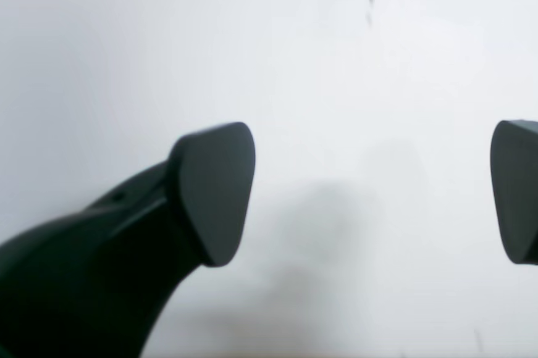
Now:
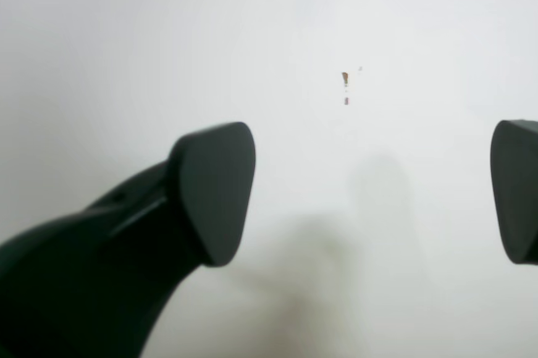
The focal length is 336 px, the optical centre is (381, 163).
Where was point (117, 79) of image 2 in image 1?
out of view
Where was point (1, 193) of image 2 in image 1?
[9, 87]
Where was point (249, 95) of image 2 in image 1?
[264, 23]
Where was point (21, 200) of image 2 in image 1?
[28, 96]
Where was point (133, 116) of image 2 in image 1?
[146, 28]
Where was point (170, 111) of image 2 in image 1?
[183, 28]
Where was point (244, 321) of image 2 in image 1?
hidden
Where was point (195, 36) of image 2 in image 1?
out of view
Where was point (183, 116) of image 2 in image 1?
[196, 34]
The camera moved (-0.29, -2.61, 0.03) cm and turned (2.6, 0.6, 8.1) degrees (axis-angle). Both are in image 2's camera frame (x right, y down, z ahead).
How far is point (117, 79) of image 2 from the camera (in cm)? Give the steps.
Match in image 1: out of view, so can't triangulate
Depth ≈ 23.8 cm
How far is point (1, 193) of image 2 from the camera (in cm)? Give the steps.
Match in image 1: (9, 87)
Lens distortion: too large to triangulate
Depth ≈ 22.2 cm
